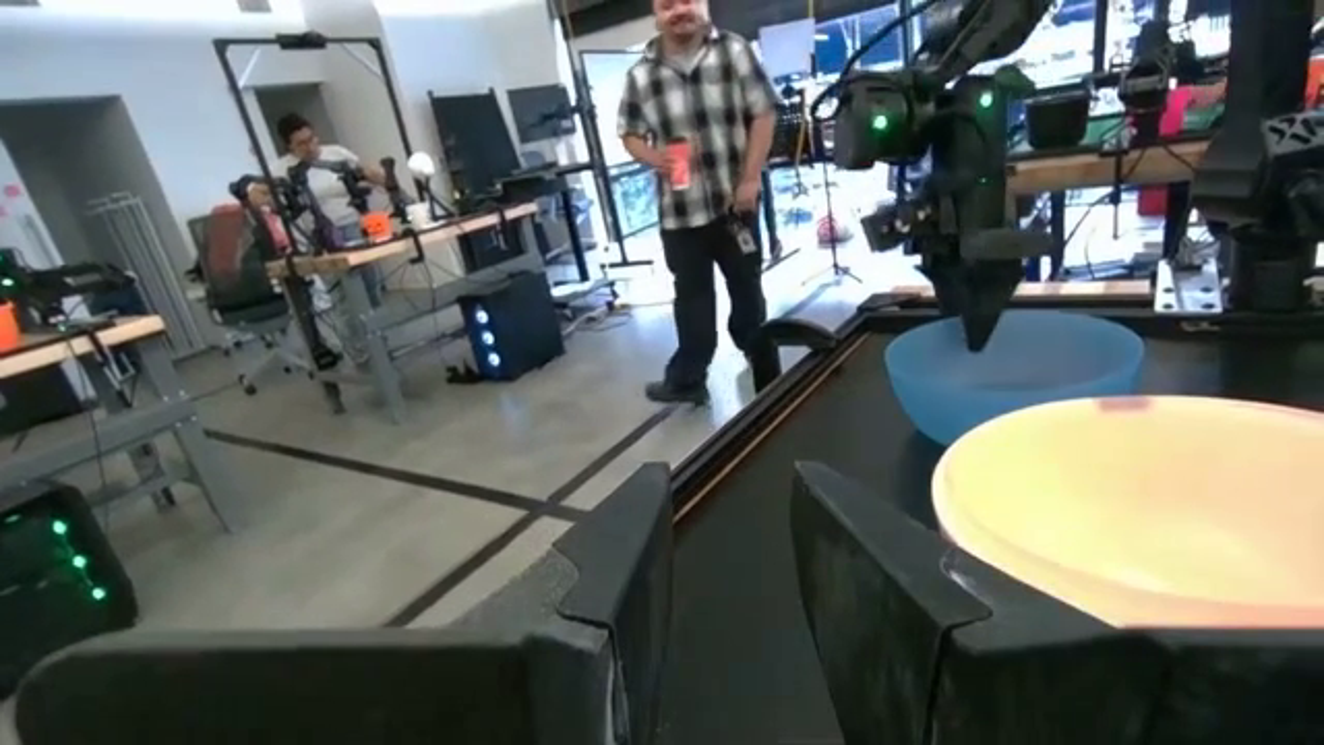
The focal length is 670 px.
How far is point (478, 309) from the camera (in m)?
3.377
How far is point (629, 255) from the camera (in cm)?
523.6
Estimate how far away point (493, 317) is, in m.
3.405
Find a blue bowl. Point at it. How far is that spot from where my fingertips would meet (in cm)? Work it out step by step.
Where the fingertips would meet: at (730, 496), depth ≈ 11.0 cm
Blue bowl: at (1060, 354), depth ≈ 51.2 cm
Ahead = object depth − fingertip depth = 51.2 − 11.0 = 40.2 cm
Right of the fingertips ≈ 29.1 cm
Down from the fingertips ≈ -3.8 cm
Total distance = √(ahead² + right² + down²) = √(40.2² + 29.1² + (-3.8)²) = 49.8 cm
